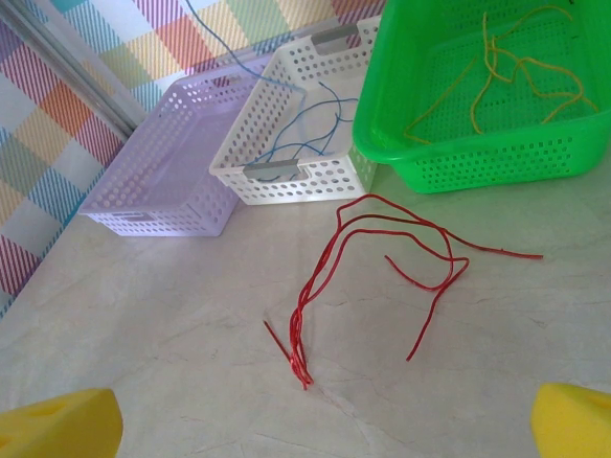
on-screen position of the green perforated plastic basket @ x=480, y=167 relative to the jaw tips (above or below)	above
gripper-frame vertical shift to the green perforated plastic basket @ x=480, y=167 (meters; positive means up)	-0.029
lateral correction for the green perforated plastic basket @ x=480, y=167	right
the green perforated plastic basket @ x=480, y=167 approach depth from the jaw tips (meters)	0.325
